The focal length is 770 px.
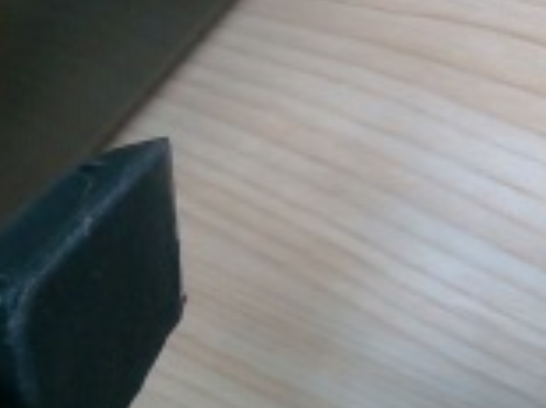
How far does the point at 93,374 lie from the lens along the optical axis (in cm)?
8.1

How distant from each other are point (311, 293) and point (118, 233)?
7.6cm

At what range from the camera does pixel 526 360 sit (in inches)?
5.39

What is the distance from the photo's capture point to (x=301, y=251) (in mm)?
163

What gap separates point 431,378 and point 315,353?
0.075ft

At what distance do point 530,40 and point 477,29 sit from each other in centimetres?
1.4

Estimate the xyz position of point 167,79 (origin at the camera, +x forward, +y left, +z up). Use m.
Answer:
(0.201, 0.026, 0.032)

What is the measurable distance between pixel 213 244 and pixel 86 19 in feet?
0.19

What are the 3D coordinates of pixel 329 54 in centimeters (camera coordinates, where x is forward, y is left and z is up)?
(19.2, -1.5, 3.8)

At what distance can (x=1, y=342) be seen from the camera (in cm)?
6.9

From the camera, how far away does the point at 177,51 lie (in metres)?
0.20

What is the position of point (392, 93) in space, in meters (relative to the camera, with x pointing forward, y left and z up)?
(0.180, -0.029, 0.027)

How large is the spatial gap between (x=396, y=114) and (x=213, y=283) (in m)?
0.06

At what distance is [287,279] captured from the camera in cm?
16.0

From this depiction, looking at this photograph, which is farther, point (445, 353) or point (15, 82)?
point (15, 82)

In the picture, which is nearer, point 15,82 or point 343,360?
point 343,360

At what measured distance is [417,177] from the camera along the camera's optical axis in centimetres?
16.5

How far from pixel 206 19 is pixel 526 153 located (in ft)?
0.31

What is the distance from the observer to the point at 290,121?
0.600 ft

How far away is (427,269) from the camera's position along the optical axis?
15.2 cm
